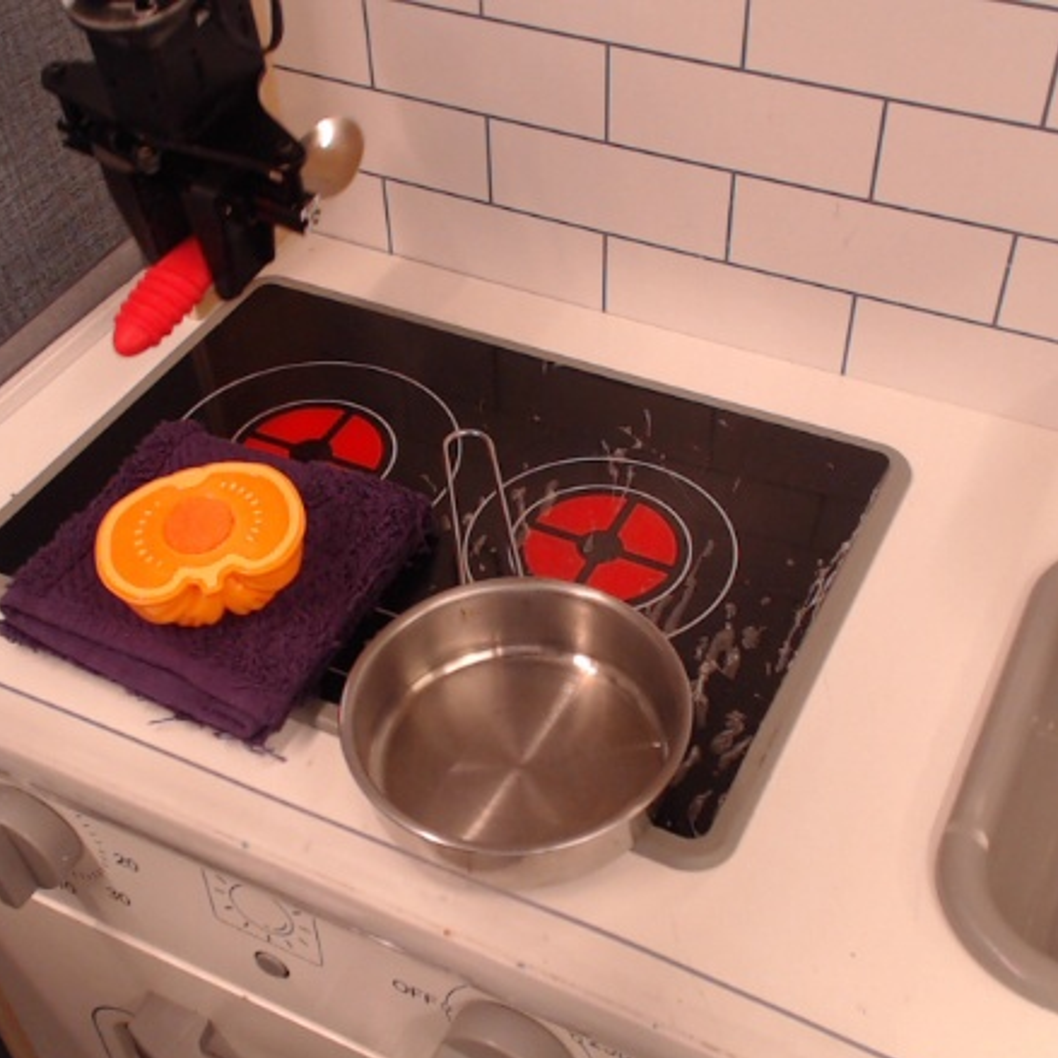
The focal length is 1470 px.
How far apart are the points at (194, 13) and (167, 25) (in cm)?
1.8
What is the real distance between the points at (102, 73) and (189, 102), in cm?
2.7
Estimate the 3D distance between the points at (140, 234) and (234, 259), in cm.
4.1
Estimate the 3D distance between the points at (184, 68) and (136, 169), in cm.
5.0
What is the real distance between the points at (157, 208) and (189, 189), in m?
0.022
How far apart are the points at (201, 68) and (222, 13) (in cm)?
1.8
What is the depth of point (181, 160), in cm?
48.2
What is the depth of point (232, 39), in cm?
46.0
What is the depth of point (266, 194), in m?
0.470
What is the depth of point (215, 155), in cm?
45.6
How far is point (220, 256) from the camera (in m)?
0.488
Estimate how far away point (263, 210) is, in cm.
47.2
